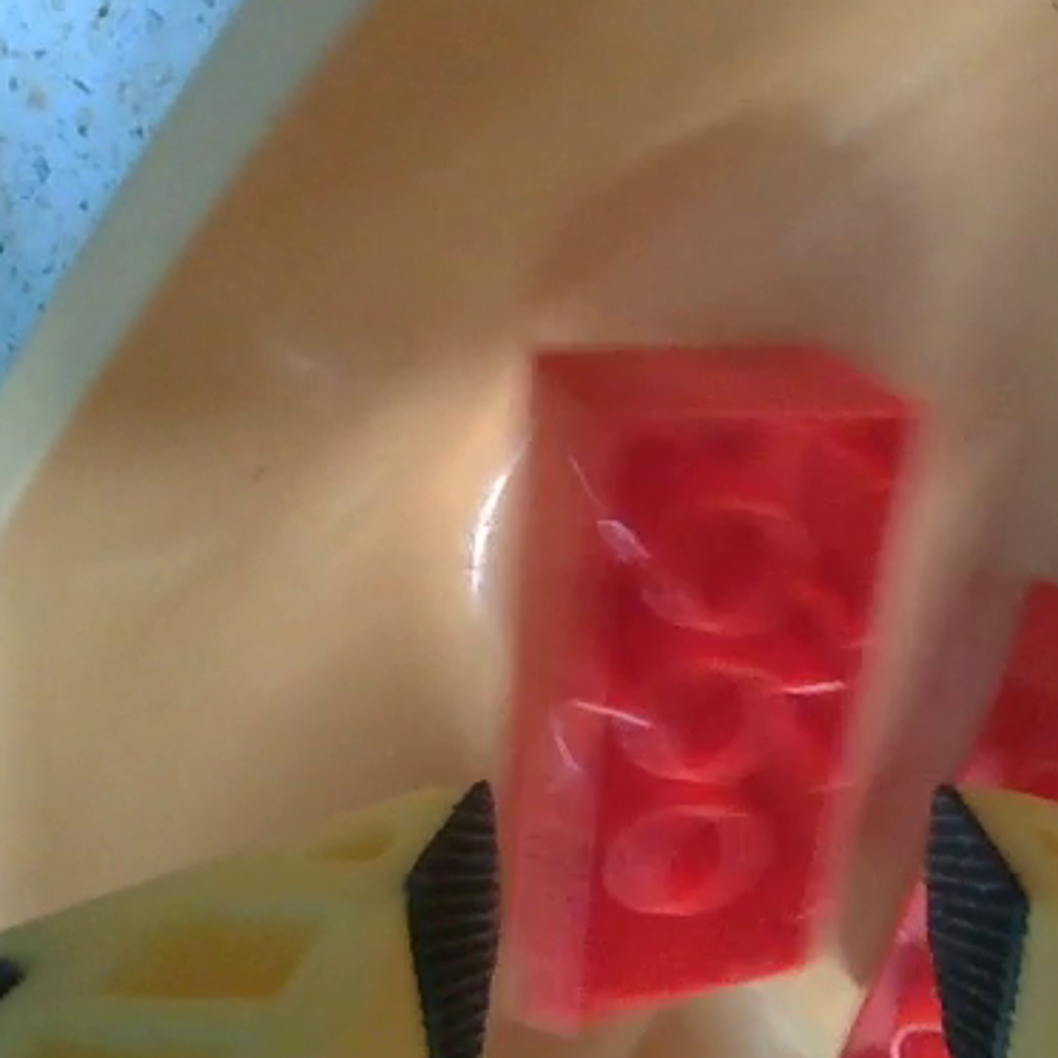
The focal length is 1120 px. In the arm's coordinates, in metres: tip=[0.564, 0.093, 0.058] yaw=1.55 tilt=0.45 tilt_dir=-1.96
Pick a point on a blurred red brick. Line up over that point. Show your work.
Blurred red brick: at (692, 706)
Spot straight below the gripper: (765, 763)
Error right in the picture ≈ -0.006 m
Error up in the picture ≈ 0.007 m
Picture right, in the arm's axes = (cos(yaw), sin(yaw)) = (cos(1.55), sin(1.55)) = (0.021, 1.000)
Picture up, in the arm's axes = (-sin(yaw), cos(yaw)) = (-1.000, 0.021)
Move = error right × picture right + error up × picture up = -0.006 × (0.021, 1.000) + 0.007 × (-1.000, 0.021) = (-0.007, -0.006) m
Goal = tip + move = (0.564, 0.093) + (-0.007, -0.006) = (0.557, 0.087) m
Distance to move = √((-0.007)² + (-0.006)²) = 0.009 m
Lined up to begin with (within 0.02 m)? 0.009 < 0.02, so yes
